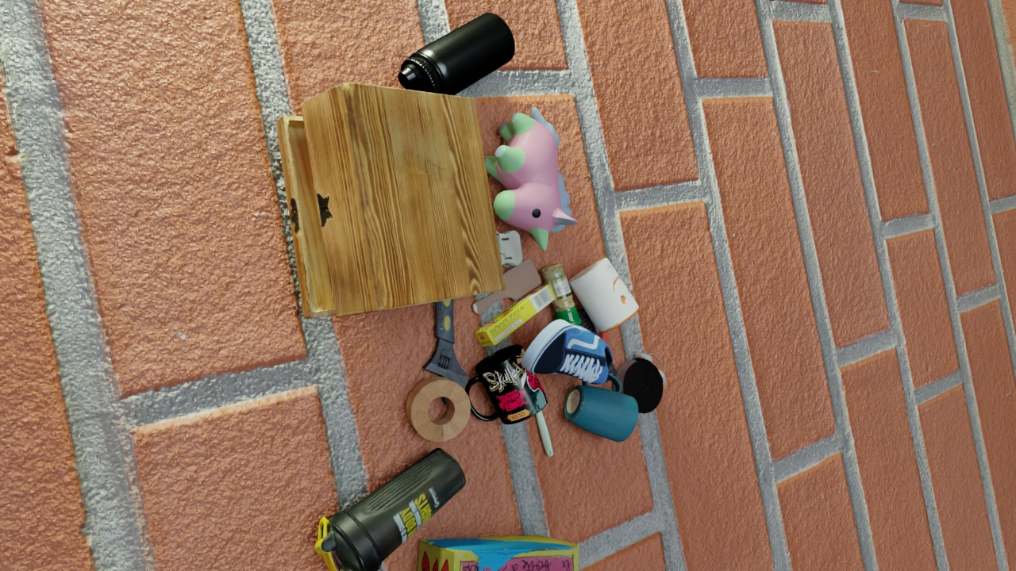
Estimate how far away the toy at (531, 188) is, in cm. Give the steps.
Edge pixels: (514, 113), (544, 250)
Physical span across the view ≈ 23.2 cm
Span in the image = √((544 - 514)² + (250 - 113)²) = 140 px
Focal length ≈ 730 px
Depth = focal length · physical span / span in the image = 730 · 23.2 / 140 = 121.0 cm
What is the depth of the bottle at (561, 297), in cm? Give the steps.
Edge pixels: (554, 264), (574, 324)
Physical span across the view ≈ 10.8 cm
Span in the image = √((574 - 554)² + (324 - 264)²) = 63 px
Depth = focal length · physical span / span in the image = 730 · 10.8 / 63 = 125.1 cm
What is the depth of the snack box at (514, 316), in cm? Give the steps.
Edge pixels: (479, 342), (552, 290)
Physical span across the view ≈ 14.7 cm
Span in the image = √((552 - 479)² + (342 - 290)²) = 90 px
Depth = focal length · physical span / span in the image = 730 · 14.7 / 90 = 119.2 cm
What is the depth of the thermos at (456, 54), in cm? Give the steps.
Edge pixels: (404, 88), (511, 31)
Physical span across the view ≈ 19.0 cm
Span in the image = √((511 - 404)² + (88 - 31)²) = 121 px
Depth = focal length · physical span / span in the image = 730 · 19.0 / 121 = 114.6 cm
